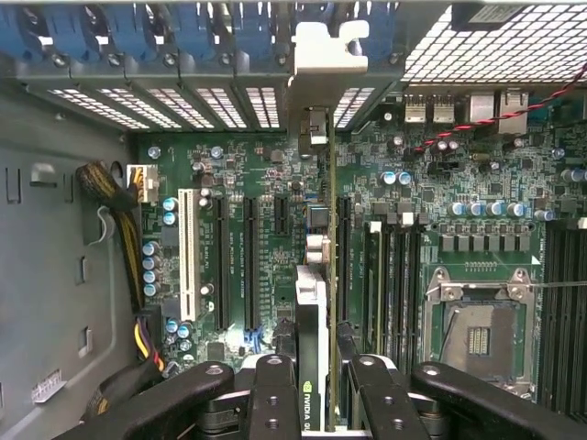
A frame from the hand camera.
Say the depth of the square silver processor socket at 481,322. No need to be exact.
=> approximately 25 cm
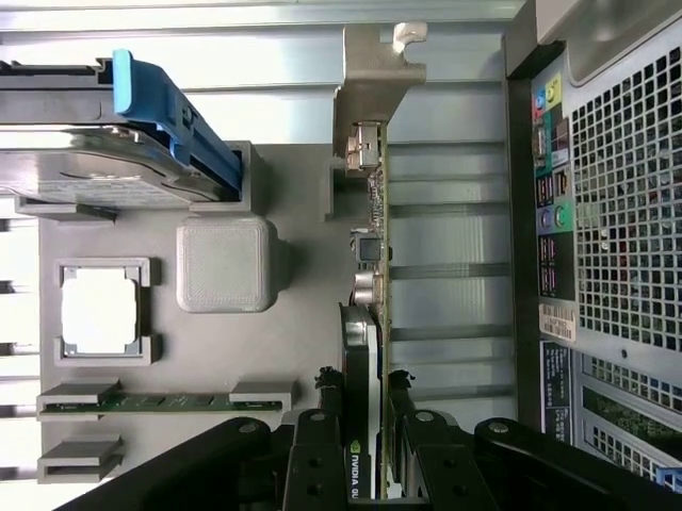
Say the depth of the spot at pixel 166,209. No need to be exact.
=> approximately 26 cm
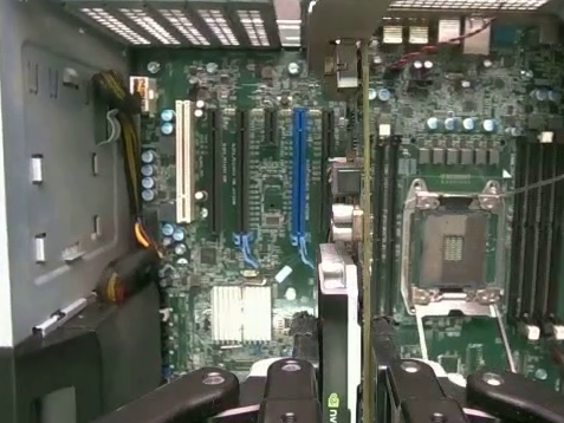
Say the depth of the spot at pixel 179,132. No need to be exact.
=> approximately 33 cm
